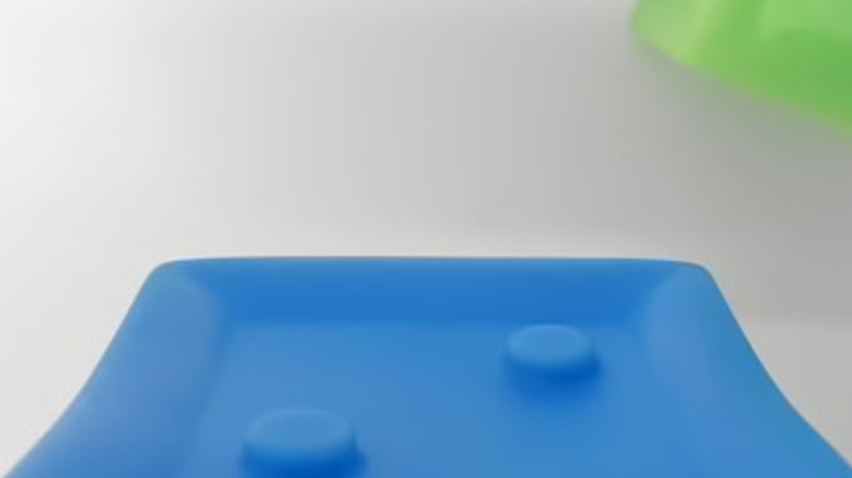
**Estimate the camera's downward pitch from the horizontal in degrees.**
74

